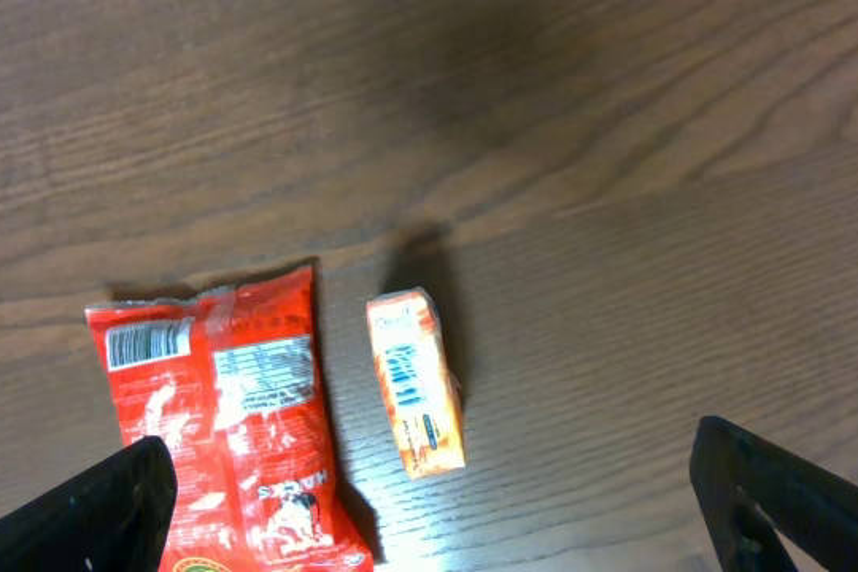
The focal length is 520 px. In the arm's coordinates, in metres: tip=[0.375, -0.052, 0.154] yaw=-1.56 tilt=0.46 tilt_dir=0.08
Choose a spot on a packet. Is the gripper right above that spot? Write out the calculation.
Packet: pixel (412, 371)
Where the gripper would land: (430, 379)
Offset right in the image ≈ -0.007 m
Offset up in the image ≈ 0.003 m
Image right, in the arm's axes = (cos(yaw), sin(yaw)) = (cos(-1.56), sin(-1.56)) = (0.011, -1.000)
Image up, in the arm's axes = (-sin(yaw), cos(yaw)) = (1.000, 0.011)
Move = offset right × image right + offset up × image up = -0.007 × (0.011, -1.000) + 0.003 × (1.000, 0.011) = (0.003, 0.007) m
New position = tip + move = (0.375, -0.052) + (0.003, 0.007) = (0.378, -0.045) m
Length of the move = √(0.003² + 0.007²) = 0.008 m
Lined up (within 0.02 m)? 0.008 < 0.02, so yes
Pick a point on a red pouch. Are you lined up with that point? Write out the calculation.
Red pouch: pixel (207, 356)
Where the gripper would land: (430, 379)
Offset right in the image ≈ -0.101 m
Offset up in the image ≈ 0.006 m
Image right, in the arm's axes = (cos(yaw), sin(yaw)) = (cos(-1.56), sin(-1.56)) = (0.011, -1.000)
Image up, in the arm's axes = (-sin(yaw), cos(yaw)) = (1.000, 0.011)
Move = offset right × image right + offset up × image up = -0.101 × (0.011, -1.000) + 0.006 × (1.000, 0.011) = (0.005, 0.101) m
New position = tip + move = (0.375, -0.052) + (0.005, 0.101) = (0.380, 0.049) m
Length of the move = √(0.005² + 0.101²) = 0.101 m
Lined up (within 0.02 m)? 0.101 ≥ 0.02, so no
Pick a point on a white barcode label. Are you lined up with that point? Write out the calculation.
White barcode label: pixel (146, 342)
Where the gripper would land: (430, 379)
Offset right in the image ≈ -0.130 m
Offset up in the image ≈ 0.012 m
Image right, in the arm's axes = (cos(yaw), sin(yaw)) = (cos(-1.56), sin(-1.56)) = (0.011, -1.000)
Image up, in the arm's axes = (-sin(yaw), cos(yaw)) = (1.000, 0.011)
Move = offset right × image right + offset up × image up = -0.130 × (0.011, -1.000) + 0.012 × (1.000, 0.011) = (0.011, 0.130) m
New position = tip + move = (0.375, -0.052) + (0.011, 0.130) = (0.386, 0.078) m
Length of the move = √(0.011² + 0.130²) = 0.130 m
Lined up (within 0.02 m)? 0.130 ≥ 0.02, so no
